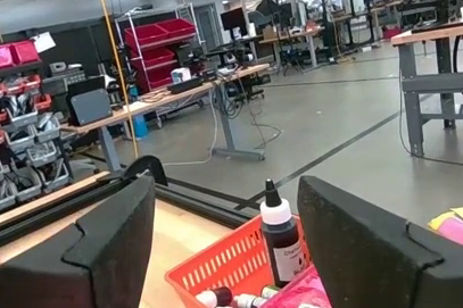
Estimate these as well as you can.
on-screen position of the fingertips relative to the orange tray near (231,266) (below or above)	above
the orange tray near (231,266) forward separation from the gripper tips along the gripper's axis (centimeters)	21.1
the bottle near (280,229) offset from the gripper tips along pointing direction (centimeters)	18.7
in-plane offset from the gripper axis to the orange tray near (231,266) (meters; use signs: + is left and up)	(-0.033, -0.213)
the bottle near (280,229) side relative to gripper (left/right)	right
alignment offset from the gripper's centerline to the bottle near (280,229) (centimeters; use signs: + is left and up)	(-7.2, -14.9)
